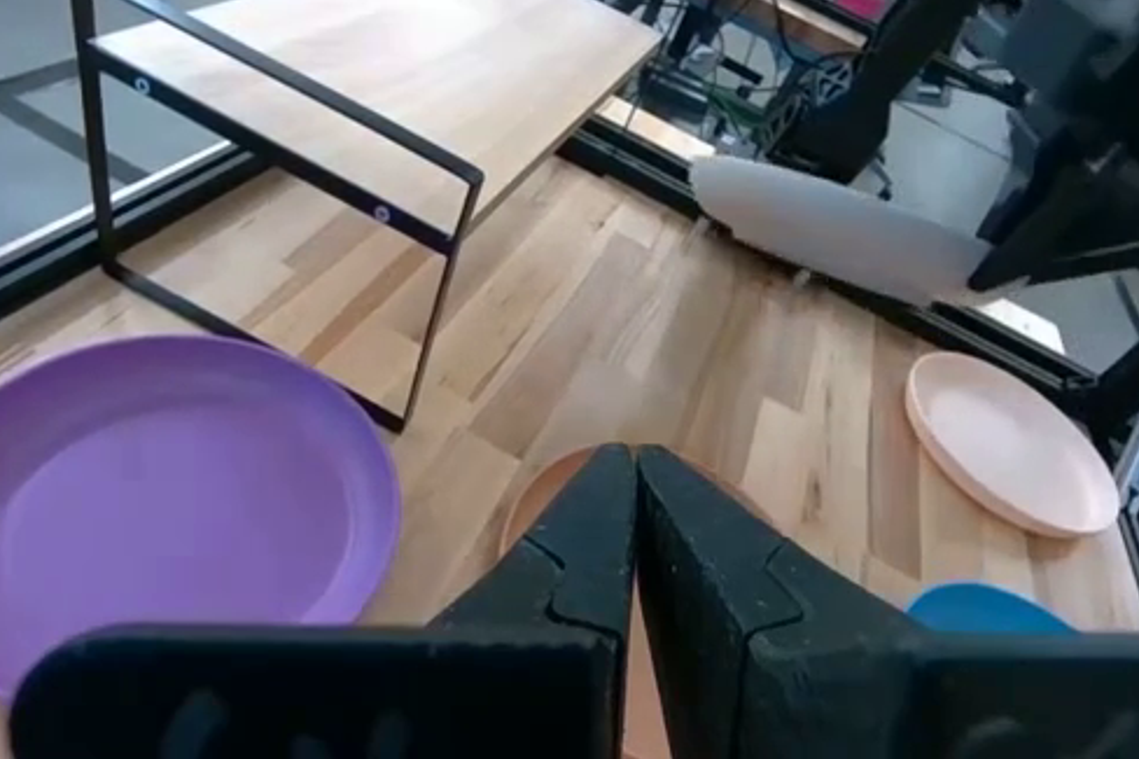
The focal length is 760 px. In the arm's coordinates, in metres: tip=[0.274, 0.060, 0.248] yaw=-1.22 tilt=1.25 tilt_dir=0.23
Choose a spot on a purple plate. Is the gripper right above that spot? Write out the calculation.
Purple plate: at (159, 484)
Spot straight below the gripper: below the picture
Gap right in the picture ≈ -0.134 m
Gap up in the picture ≈ 0.164 m
Picture right, in the arm's axes = (cos(yaw), sin(yaw)) = (cos(-1.22), sin(-1.22)) = (0.344, -0.939)
Picture up, in the arm's axes = (-sin(yaw), cos(yaw)) = (0.939, 0.344)
Move = gap right · picture right + gap up · picture up = -0.134 · (0.344, -0.939) + 0.164 · (0.939, 0.344) = (0.108, 0.182) m
Target = tip + move = (0.274, 0.060) + (0.108, 0.182) = (0.382, 0.242) m
Length of the move = √(0.108² + 0.182²) = 0.212 m
Lined up (within 0.02 m)? 0.212 ≥ 0.02, so no
